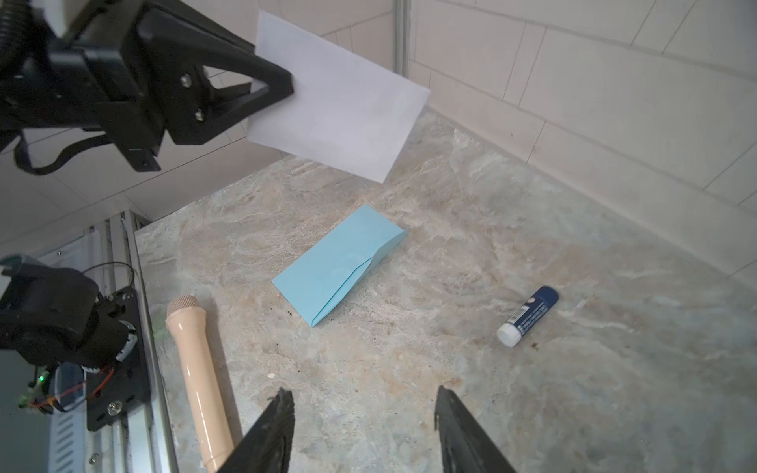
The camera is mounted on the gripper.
Which edge of the image, left or right, is the blue glue stick at pixel (540, 302) closer to than the gripper is?
A: right
B: left
A
If the blue glue stick at pixel (540, 302) were nudged toward the picture's centre line, which way would it travel, right or left?
A: left
B: right
A
Which gripper side, left or right, should face the light blue envelope at pixel (316, 281) for a sideways push, as the camera sees it?
A: left
B: right
A
